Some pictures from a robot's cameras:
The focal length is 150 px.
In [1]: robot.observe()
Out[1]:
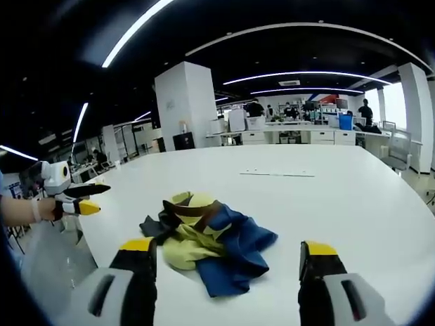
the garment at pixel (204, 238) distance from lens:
0.2 meters.
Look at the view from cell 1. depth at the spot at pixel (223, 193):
0.5 meters.
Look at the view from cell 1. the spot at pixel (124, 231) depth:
0.3 meters.
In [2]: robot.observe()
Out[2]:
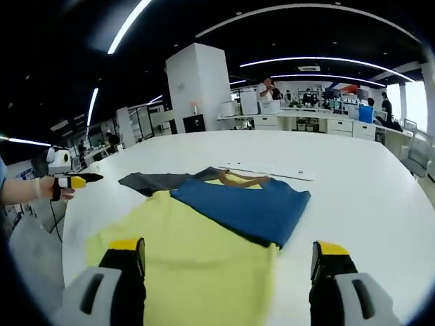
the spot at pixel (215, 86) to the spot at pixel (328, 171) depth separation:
2.3 meters.
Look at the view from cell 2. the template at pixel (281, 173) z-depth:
0.4 meters.
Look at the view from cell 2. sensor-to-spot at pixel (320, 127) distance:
3.4 meters.
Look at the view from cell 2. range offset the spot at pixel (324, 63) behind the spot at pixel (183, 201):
2.9 meters.
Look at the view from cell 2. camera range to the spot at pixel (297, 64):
3.9 meters.
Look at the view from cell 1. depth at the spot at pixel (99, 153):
4.0 meters.
